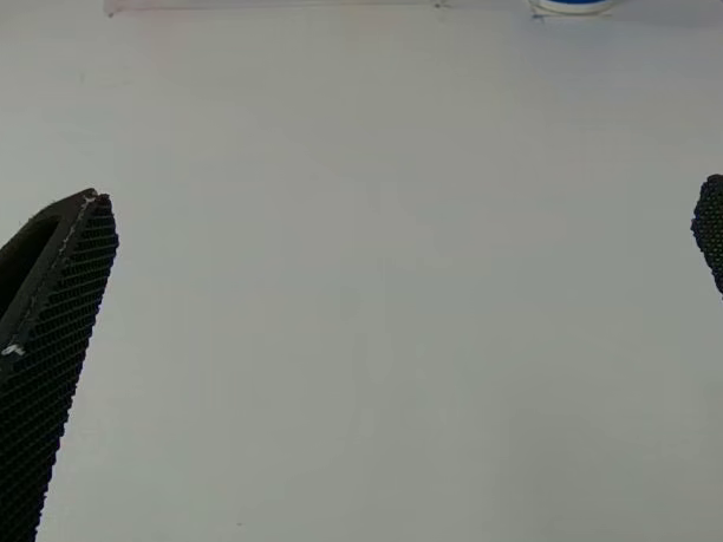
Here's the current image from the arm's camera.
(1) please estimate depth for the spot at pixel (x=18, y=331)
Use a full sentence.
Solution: The range from the camera to the spot at pixel (x=18, y=331) is 9cm.
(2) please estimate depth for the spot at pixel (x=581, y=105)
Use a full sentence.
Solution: The range from the camera to the spot at pixel (x=581, y=105) is 42cm.
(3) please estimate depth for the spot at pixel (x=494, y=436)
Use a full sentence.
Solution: The range from the camera to the spot at pixel (x=494, y=436) is 26cm.
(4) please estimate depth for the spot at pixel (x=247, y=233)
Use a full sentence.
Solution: The range from the camera to the spot at pixel (x=247, y=233) is 34cm.
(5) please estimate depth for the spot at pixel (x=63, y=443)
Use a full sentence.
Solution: The range from the camera to the spot at pixel (x=63, y=443) is 26cm.
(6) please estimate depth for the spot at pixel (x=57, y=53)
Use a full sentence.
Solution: The range from the camera to the spot at pixel (x=57, y=53) is 48cm.
